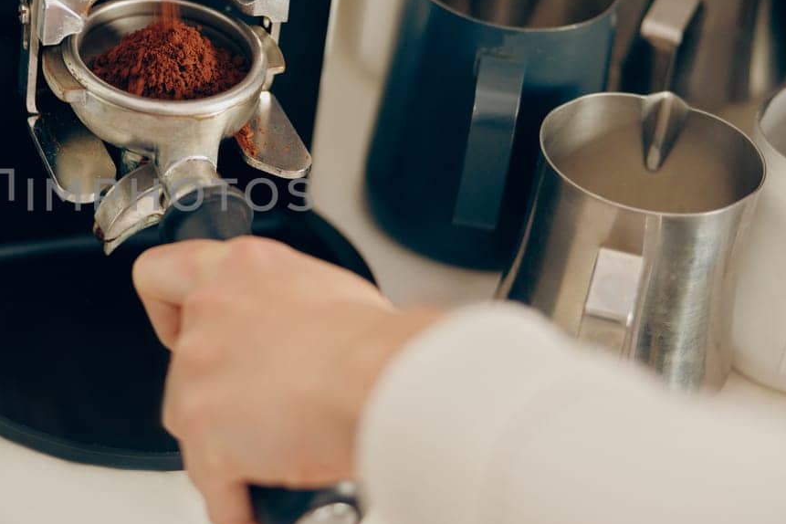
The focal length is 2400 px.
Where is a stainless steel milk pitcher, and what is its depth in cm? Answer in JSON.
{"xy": [638, 229], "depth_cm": 78.3}
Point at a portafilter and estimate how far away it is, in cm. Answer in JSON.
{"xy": [168, 130], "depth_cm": 75.5}
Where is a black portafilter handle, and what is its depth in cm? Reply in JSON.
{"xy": [267, 502], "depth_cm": 64.2}
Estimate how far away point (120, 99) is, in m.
0.753
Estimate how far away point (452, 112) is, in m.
0.878
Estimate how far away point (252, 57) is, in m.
0.792
